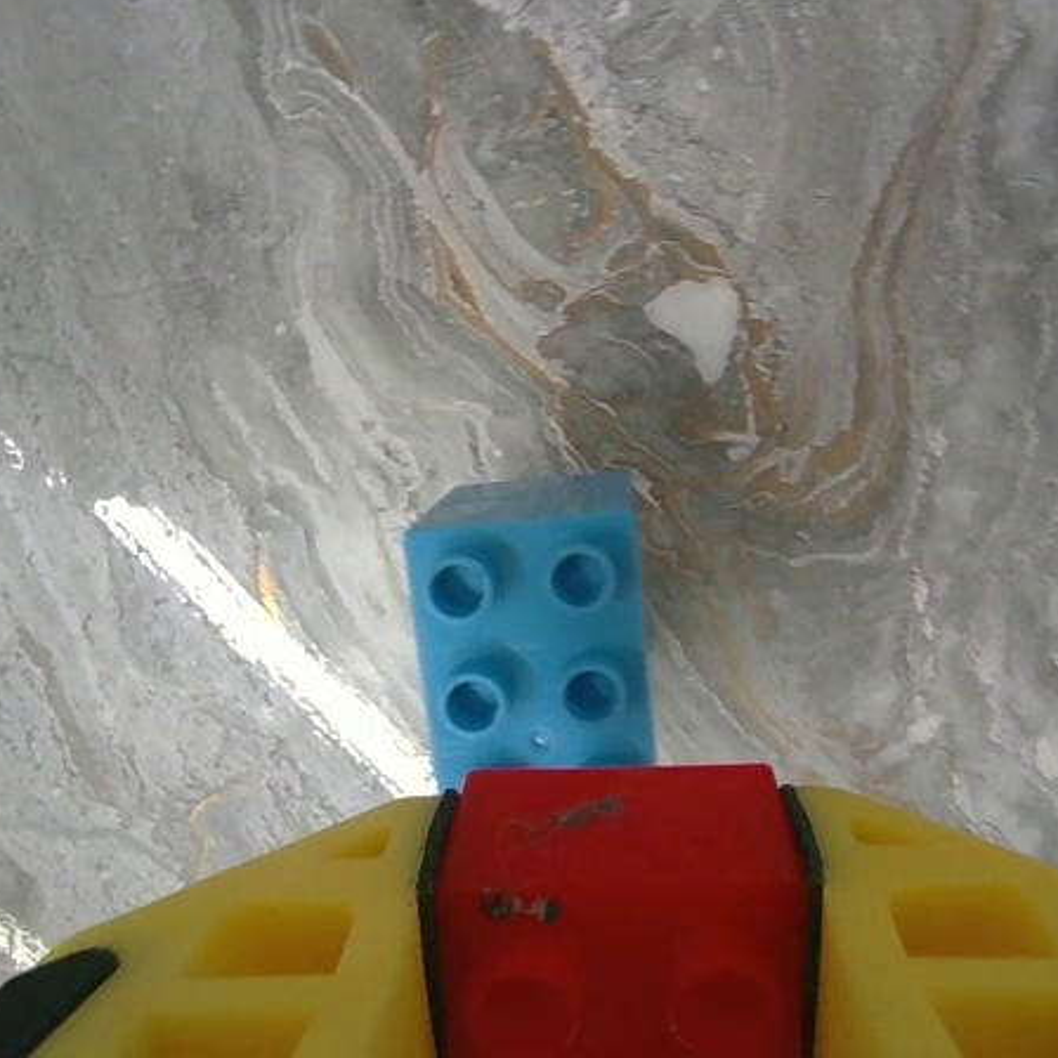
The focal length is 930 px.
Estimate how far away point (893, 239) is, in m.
0.19
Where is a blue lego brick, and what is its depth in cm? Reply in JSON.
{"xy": [523, 572], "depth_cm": 12.4}
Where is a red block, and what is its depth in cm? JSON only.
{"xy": [622, 910], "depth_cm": 7.6}
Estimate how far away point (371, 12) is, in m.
0.19
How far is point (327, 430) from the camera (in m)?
0.20
